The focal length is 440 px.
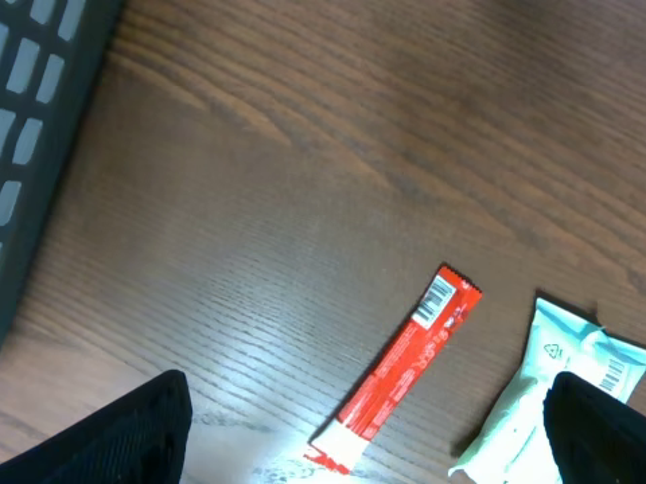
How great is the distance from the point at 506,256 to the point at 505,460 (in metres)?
0.13

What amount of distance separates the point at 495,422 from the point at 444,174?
0.16m

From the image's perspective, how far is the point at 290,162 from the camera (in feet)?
0.96

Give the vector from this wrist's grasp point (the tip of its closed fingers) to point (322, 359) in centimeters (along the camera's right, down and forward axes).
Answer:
(-0.8, 4.5, 20.0)

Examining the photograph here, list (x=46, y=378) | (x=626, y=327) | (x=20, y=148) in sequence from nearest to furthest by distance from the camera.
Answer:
(x=20, y=148)
(x=626, y=327)
(x=46, y=378)

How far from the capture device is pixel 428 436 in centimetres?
29.0

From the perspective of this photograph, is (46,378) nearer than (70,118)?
No

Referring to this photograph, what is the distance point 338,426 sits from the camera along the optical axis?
11.24 inches

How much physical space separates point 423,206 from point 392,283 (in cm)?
5.5

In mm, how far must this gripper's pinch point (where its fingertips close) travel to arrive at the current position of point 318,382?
210

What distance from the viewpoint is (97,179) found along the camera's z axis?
305 mm

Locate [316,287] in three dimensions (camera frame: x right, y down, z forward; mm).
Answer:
(-3, 30, 293)

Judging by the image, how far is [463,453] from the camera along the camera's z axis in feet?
0.94

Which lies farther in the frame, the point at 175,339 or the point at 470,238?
the point at 175,339

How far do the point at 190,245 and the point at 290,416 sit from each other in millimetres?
133

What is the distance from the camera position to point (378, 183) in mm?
286

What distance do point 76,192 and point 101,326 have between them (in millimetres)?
91

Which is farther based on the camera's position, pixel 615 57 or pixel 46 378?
pixel 46 378

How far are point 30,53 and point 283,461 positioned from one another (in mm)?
281

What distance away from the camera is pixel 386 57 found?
283 mm

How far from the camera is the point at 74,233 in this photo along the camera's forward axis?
308 mm

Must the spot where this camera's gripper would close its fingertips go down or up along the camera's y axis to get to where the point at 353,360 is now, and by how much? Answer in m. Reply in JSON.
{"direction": "down", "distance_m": 0.046}

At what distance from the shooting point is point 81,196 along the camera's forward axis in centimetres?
30.7

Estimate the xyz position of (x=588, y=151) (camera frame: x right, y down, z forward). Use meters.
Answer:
(0.175, -0.060, 0.272)

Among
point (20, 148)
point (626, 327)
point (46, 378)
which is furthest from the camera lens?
point (46, 378)

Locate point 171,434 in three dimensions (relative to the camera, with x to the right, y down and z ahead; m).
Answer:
(-0.030, 0.039, 0.091)

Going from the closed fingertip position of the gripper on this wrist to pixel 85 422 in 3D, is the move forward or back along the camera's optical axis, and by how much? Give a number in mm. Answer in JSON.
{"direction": "back", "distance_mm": 23}
